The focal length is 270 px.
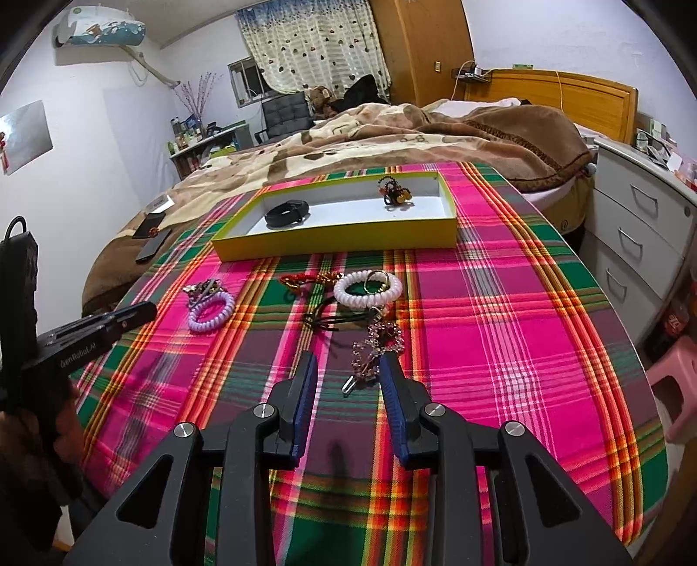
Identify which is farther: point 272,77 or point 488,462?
point 272,77

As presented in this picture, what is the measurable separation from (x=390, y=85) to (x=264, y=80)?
4.178ft

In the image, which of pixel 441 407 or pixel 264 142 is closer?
pixel 441 407

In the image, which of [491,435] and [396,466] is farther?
[396,466]

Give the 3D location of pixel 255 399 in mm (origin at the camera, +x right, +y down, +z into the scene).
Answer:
(-62, 73, 164)

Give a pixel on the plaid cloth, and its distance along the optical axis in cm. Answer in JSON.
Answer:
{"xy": [501, 305], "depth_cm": 18.3}

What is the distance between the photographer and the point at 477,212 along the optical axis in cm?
29.6

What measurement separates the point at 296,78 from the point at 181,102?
124.4 cm

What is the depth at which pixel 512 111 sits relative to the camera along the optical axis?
656mm

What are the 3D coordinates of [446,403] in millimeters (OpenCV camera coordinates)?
(58, 65, 139)

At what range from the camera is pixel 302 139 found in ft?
3.944

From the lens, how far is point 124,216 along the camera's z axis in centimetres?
136.4

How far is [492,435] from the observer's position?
6.8 centimetres

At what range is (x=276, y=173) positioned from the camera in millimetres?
836

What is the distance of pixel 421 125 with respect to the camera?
113.0 centimetres

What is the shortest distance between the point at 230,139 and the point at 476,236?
261.6cm

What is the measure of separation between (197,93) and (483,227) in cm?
308.1

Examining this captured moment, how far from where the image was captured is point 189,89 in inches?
71.77
